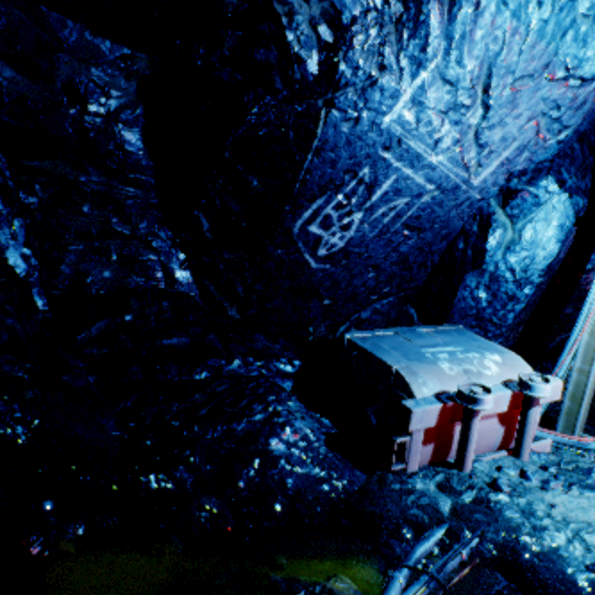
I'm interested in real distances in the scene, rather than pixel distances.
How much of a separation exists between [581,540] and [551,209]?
2.89 metres

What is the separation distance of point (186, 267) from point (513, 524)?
10.7 ft

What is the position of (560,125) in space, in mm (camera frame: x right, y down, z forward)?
(2330, -1522, 4656)

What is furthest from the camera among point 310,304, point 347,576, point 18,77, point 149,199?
point 310,304

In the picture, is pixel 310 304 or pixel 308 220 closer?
pixel 308 220

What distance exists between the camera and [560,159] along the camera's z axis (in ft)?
16.1

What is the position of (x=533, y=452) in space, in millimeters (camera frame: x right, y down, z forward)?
(1917, 1244, 4471)

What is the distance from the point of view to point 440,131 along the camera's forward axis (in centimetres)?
439

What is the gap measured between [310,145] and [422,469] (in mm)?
2479

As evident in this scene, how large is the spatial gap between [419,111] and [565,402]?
294 centimetres

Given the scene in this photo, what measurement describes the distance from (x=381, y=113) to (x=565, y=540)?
3.09 metres

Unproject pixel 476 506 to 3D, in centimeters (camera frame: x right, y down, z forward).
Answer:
(117, 133, 365)

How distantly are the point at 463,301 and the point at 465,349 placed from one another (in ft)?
2.35

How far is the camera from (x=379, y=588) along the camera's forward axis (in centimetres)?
290

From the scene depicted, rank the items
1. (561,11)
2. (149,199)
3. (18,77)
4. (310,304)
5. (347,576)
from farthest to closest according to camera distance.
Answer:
(310,304), (149,199), (18,77), (561,11), (347,576)

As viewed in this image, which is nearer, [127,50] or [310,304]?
[127,50]

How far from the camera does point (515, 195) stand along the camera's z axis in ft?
16.1

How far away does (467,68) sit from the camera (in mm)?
4011

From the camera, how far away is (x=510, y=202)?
16.3 ft

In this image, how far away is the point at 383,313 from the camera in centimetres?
583

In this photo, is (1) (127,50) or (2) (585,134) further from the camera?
(2) (585,134)

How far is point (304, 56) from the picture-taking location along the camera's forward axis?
3.78 m

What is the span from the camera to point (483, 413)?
4193 mm
